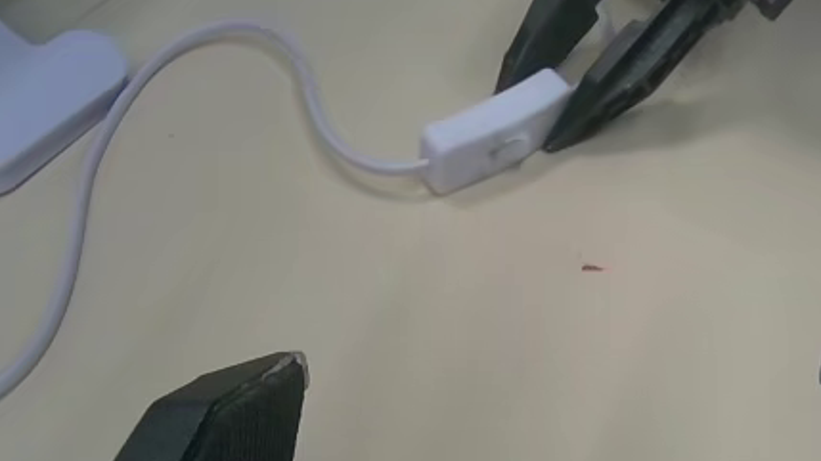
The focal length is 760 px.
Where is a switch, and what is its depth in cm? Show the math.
Pixel: (496, 157)
Edges: (427, 166), (569, 99)
Size in the image = sqrt((569 - 427)^2 + (166 - 99)^2) = 157 px
True size: about 5.5 cm
Depth = focal length * true size / size in the image = 760 * 5.5 / 157 = 26.6 cm
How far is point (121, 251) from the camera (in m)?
0.242
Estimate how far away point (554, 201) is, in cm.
26.1
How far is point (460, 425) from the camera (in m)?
0.211
